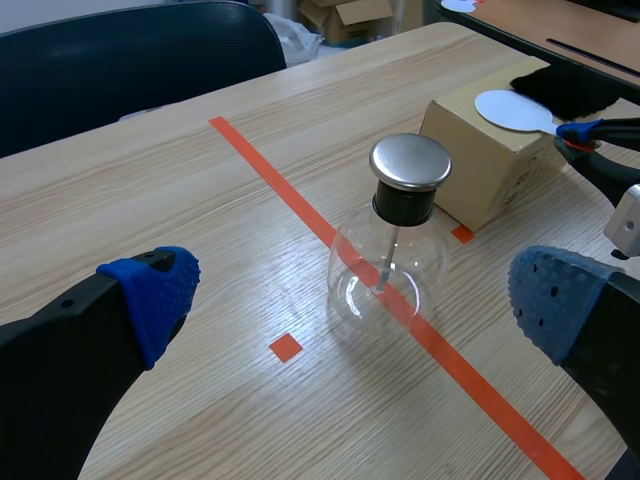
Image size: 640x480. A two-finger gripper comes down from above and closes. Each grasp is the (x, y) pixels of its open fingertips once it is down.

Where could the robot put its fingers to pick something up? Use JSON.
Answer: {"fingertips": [[358, 204], [446, 187]]}

